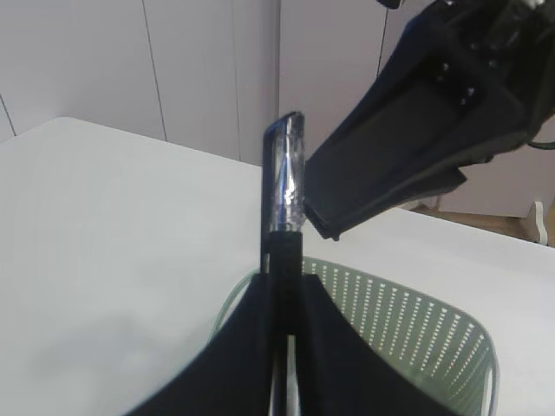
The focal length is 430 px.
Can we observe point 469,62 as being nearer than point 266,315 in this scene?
No

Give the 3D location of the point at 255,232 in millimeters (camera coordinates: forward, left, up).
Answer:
(606, 33, -56)

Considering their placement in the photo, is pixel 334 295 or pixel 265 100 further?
pixel 265 100

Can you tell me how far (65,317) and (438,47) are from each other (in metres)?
0.47

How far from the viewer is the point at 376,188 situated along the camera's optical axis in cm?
21.5

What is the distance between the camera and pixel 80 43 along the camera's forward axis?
91.0cm

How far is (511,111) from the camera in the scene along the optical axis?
182 mm

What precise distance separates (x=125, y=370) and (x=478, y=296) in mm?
400

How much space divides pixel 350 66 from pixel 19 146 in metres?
1.23

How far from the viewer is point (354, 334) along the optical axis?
87mm

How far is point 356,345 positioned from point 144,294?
0.47m

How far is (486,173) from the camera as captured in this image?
1.67 meters

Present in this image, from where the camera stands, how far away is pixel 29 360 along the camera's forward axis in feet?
1.43

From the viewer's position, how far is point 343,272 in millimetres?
416

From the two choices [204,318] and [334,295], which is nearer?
[334,295]

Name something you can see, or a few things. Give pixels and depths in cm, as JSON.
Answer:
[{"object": "pen", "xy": [284, 187], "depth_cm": 12.2}]

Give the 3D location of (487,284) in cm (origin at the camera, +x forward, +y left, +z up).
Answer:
(52.3, -25.4, -11.1)

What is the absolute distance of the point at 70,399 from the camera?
15.87 inches
